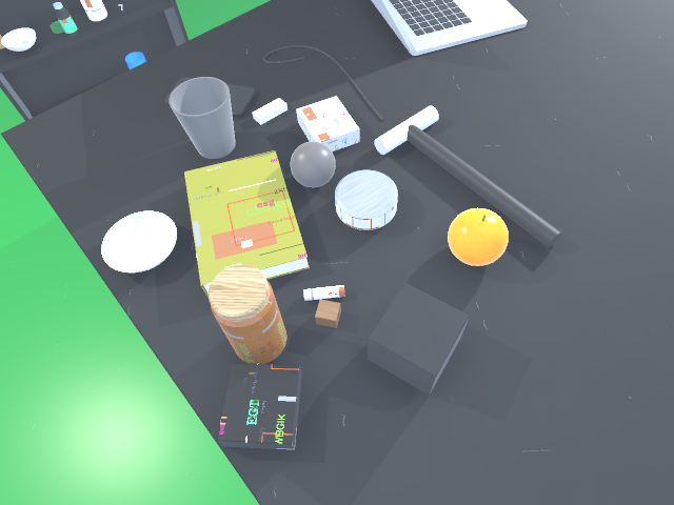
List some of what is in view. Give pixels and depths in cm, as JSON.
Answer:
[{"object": "jar", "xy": [248, 314], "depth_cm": 45.4}, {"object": "block", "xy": [270, 110], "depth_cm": 77.9}, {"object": "book", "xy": [243, 218], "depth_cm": 64.2}, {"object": "bowl", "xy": [139, 242], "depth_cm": 65.7}]

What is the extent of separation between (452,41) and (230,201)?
0.511 metres

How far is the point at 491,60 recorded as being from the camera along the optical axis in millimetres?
845

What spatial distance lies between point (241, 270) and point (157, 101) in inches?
19.49

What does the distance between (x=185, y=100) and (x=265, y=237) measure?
0.261 m

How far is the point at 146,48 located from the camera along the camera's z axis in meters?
2.236

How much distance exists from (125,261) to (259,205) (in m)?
0.191

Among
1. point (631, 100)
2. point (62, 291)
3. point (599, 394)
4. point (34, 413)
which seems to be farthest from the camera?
point (62, 291)

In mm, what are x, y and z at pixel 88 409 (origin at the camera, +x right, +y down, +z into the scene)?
(-718, 456, 1396)

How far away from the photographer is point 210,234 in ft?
2.066

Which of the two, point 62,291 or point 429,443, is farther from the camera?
point 62,291

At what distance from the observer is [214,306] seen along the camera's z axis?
0.457 meters

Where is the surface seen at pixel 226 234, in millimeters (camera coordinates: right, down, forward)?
(-143, -24, 628)

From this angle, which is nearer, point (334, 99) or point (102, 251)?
point (102, 251)

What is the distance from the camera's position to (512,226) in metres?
0.646

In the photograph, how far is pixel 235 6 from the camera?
8.375ft

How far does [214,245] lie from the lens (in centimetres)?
61.9

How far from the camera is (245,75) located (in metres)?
0.855
